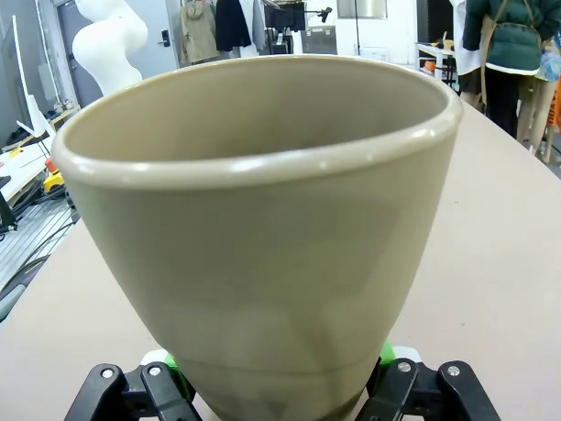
Measure how much further back the spot at (x=232, y=10) is relative to the spot at (x=29, y=27).
(A) 191 cm
(B) 101 cm
(C) 361 cm
Answer: B
how far the spot at (x=530, y=54) from the spot at (x=36, y=302)
(A) 298 cm
(B) 201 cm
Answer: B
The spot at (x=36, y=302) or the spot at (x=529, y=351): which one is farther away from the camera?
(A) the spot at (x=529, y=351)
(B) the spot at (x=36, y=302)
Answer: B
How much extra distance from the camera does the spot at (x=257, y=49) have compared with the spot at (x=87, y=295)?
(A) 212 cm
(B) 346 cm
(C) 563 cm
Answer: B
Give me the depth of the spot at (x=530, y=54).
(A) 123 cm
(B) 58 cm
(C) 28 cm
(D) 258 cm
Answer: A
How far is the spot at (x=257, y=49) from the spot at (x=29, y=27)?
(A) 429 cm
(B) 266 cm
Answer: B
